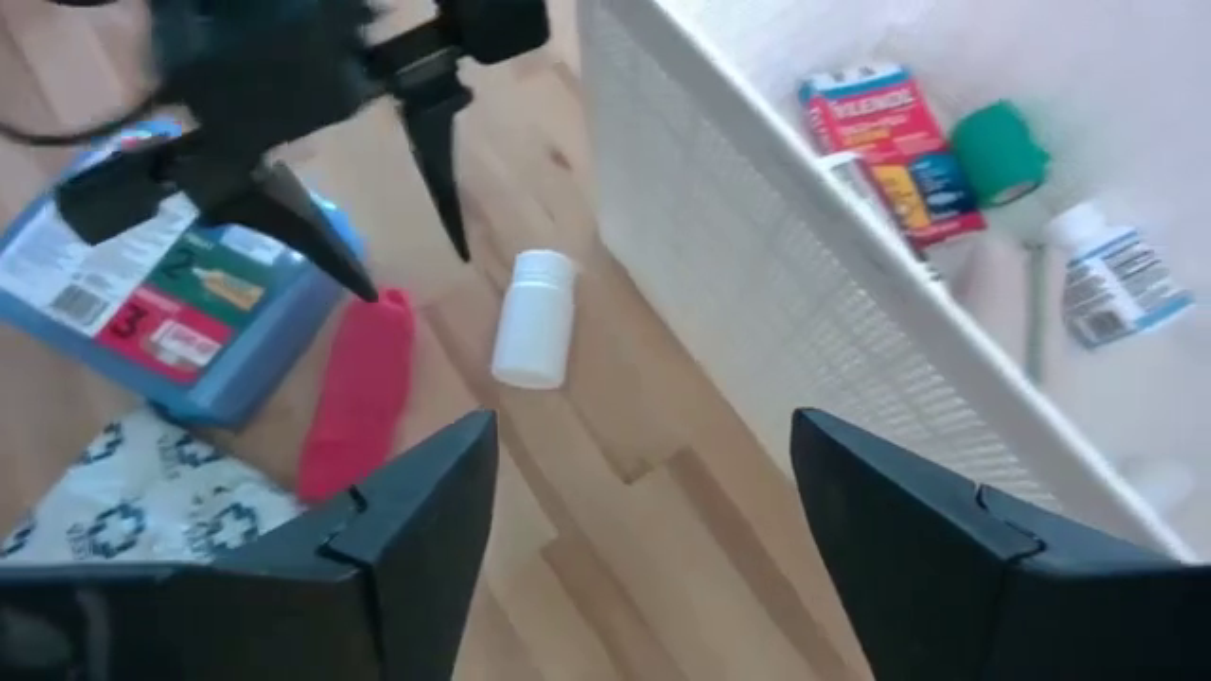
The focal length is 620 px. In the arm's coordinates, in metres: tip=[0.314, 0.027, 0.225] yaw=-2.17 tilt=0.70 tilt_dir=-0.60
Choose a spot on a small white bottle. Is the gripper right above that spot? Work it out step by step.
Small white bottle: pixel (540, 299)
Spot straight below the gripper: (627, 526)
Gap right in the image ~ -0.048 m
Gap up in the image ~ 0.120 m
Image right, in the arm's axes = (cos(yaw), sin(yaw)) = (cos(-2.17), sin(-2.17)) = (-0.564, -0.826)
Image up, in the arm's axes = (-sin(yaw), cos(yaw)) = (0.826, -0.564)
Move = gap right * image right + gap up * image up = -0.048 * (-0.564, -0.826) + 0.120 * (0.826, -0.564) = (0.126, -0.028) m
Goal = tip + move = (0.314, 0.027) + (0.126, -0.028) = (0.440, -0.001) m
Distance to move = sqrt(0.126**2 + (-0.028)**2) = 0.129 m
Lined up (within 0.02 m)? 0.129 >= 0.02, so no
